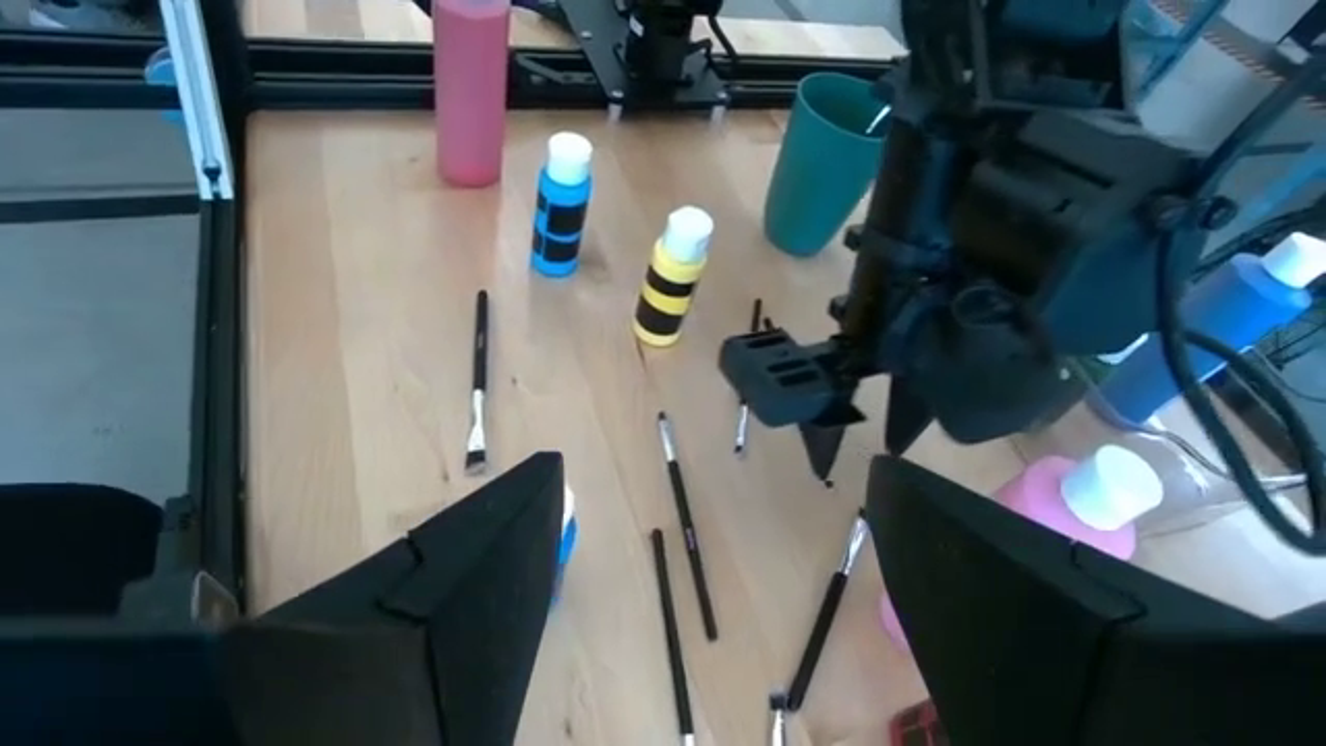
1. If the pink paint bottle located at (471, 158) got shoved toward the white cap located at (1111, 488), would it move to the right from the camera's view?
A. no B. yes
B
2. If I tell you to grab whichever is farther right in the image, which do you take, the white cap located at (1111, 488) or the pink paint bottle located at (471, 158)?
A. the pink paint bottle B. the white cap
B
